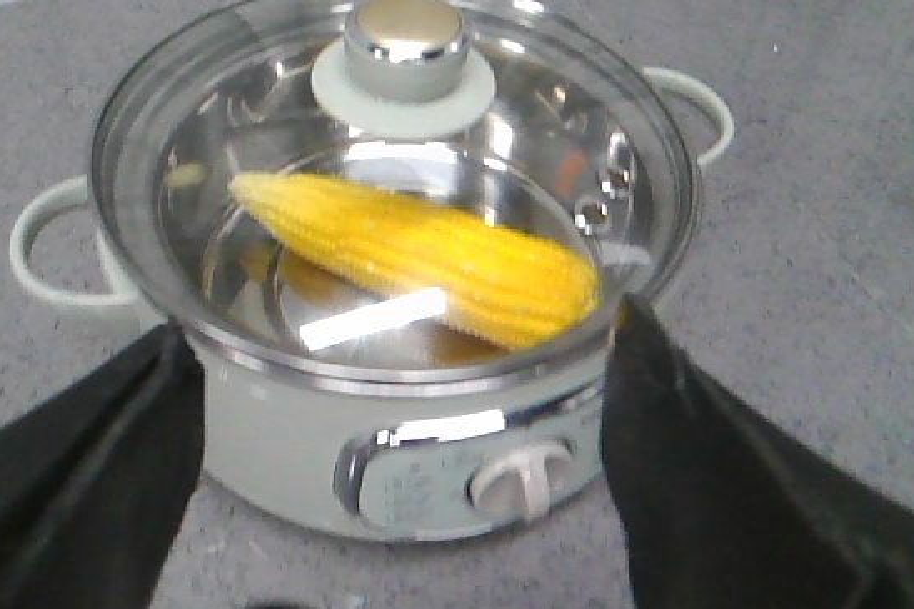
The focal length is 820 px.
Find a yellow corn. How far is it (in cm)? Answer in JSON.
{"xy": [516, 289], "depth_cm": 33.8}
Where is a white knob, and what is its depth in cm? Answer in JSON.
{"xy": [516, 486], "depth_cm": 27.8}
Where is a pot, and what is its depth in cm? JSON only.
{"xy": [439, 89], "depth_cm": 29.1}
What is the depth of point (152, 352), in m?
0.099
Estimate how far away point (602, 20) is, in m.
0.644
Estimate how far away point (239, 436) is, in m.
0.295
